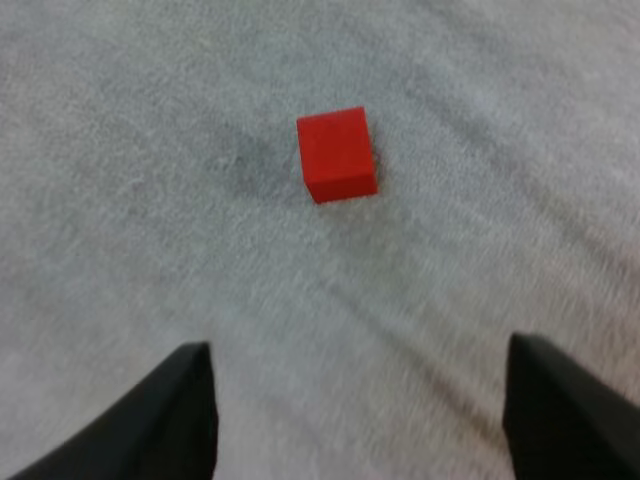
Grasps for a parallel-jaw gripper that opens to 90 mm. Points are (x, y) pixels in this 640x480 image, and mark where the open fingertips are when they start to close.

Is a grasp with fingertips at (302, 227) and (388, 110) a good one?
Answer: Yes

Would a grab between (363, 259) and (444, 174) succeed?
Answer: No

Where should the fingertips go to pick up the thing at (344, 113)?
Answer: [[289, 172], [390, 155]]

